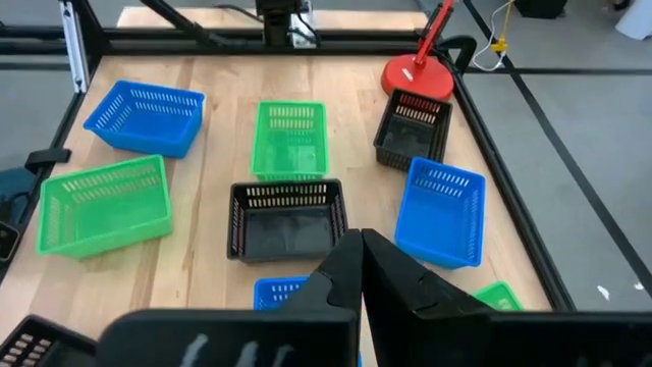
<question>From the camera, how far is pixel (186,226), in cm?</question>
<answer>46.9 centimetres</answer>
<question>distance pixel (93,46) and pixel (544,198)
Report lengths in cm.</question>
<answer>176.1 centimetres</answer>
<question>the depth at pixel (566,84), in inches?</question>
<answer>79.8 inches</answer>
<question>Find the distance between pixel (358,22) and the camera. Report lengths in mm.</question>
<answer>774 millimetres</answer>
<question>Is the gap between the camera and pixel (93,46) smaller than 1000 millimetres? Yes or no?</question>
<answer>yes</answer>
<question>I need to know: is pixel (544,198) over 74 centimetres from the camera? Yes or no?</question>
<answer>yes</answer>
